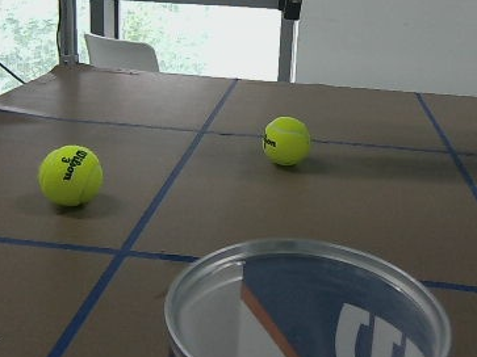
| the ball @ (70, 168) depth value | 67.0cm |
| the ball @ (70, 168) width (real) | 6.7cm |
